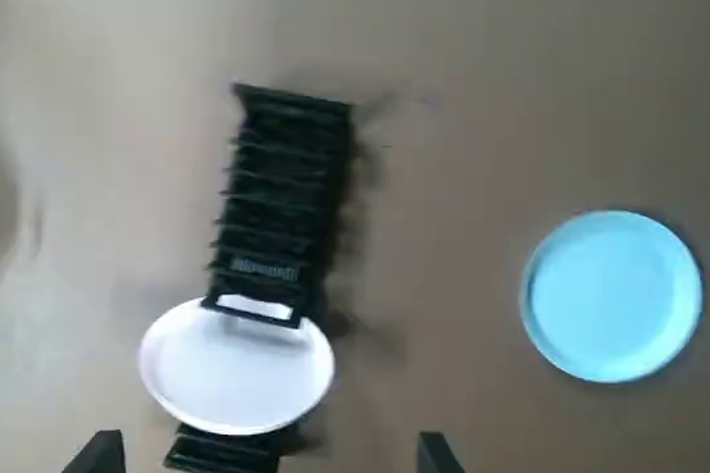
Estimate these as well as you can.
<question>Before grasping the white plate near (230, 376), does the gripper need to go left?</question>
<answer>Yes</answer>
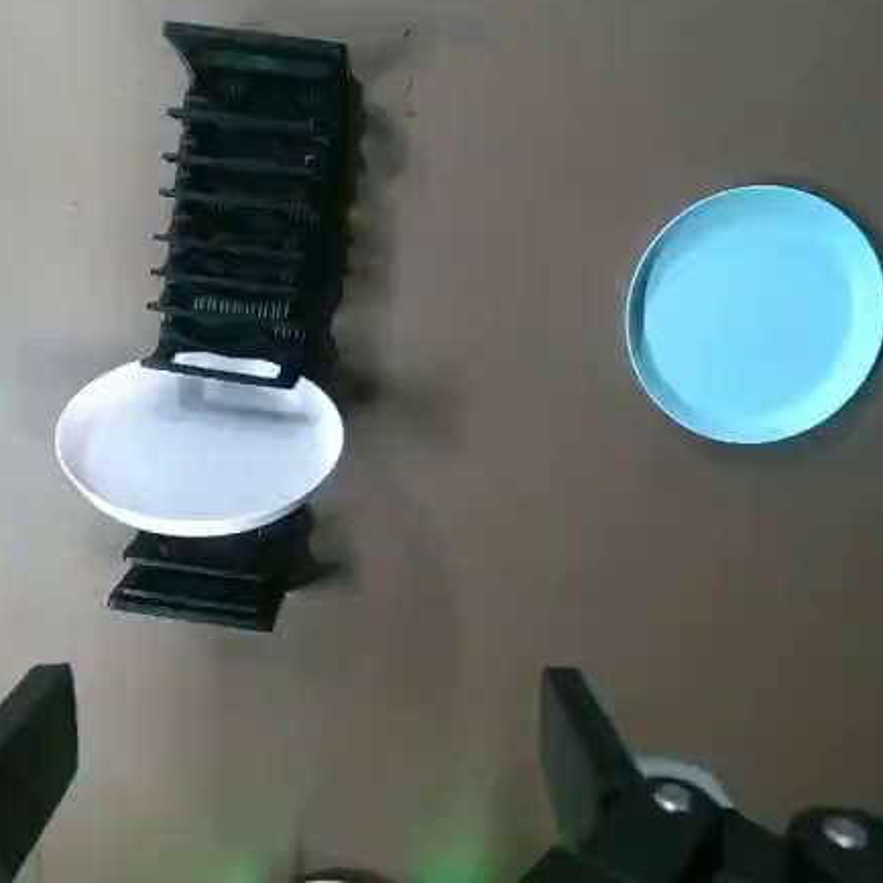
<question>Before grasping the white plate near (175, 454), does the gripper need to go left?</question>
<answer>Yes</answer>
